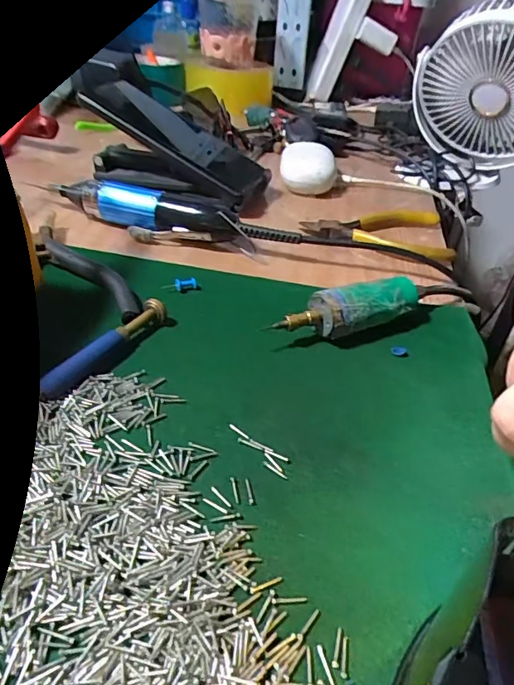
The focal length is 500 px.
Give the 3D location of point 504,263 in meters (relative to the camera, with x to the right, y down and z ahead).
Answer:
(0.642, -0.206, 1.300)

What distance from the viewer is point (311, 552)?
0.627 ft

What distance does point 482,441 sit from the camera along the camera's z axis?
237 millimetres

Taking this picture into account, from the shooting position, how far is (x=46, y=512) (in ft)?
0.62

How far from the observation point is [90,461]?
214 mm

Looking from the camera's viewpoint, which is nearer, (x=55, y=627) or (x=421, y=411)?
(x=55, y=627)

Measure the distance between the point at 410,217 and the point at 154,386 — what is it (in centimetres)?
29.7

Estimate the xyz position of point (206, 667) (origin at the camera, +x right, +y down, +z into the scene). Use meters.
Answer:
(-0.016, 0.099, 0.153)

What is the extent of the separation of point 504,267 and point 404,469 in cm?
125.1

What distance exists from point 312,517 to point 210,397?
0.266 feet

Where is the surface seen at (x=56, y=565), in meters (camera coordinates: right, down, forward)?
(-0.070, 0.078, 0.175)

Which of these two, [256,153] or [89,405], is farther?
[256,153]

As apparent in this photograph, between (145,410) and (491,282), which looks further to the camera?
(491,282)

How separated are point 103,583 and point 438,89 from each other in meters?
0.56

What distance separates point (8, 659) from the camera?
6.02 inches

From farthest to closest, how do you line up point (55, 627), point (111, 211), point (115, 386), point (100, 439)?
point (111, 211)
point (115, 386)
point (100, 439)
point (55, 627)

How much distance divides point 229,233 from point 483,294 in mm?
1180

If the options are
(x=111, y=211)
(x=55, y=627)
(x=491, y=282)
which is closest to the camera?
(x=55, y=627)

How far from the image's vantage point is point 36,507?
19.3cm

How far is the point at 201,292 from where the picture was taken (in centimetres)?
32.9

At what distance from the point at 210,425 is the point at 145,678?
0.11 m

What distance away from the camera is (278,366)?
27.9 centimetres

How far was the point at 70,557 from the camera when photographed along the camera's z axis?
0.585 feet
